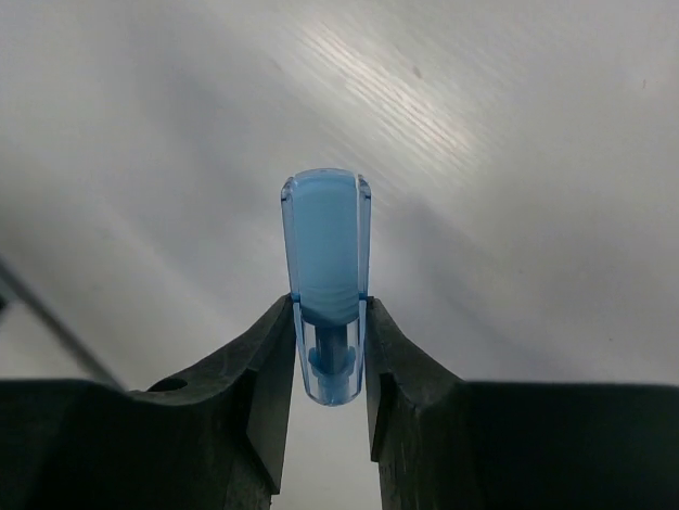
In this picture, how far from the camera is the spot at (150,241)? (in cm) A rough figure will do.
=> 29 cm
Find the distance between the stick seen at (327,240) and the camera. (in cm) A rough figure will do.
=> 12 cm
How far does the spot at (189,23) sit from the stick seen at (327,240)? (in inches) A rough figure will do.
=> 8 in
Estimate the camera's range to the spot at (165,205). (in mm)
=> 281 mm
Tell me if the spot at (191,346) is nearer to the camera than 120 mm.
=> No
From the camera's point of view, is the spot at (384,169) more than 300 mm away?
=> No
